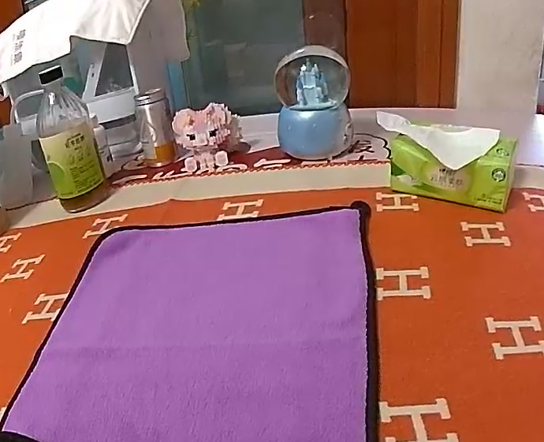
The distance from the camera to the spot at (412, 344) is 13 inches.
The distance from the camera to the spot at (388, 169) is 24 inches.
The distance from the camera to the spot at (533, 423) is 10 inches.
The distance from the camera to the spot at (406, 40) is 32 inches.
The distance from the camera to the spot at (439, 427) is 11 inches.
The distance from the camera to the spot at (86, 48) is 27 inches.
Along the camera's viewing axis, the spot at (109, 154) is 29 inches out.
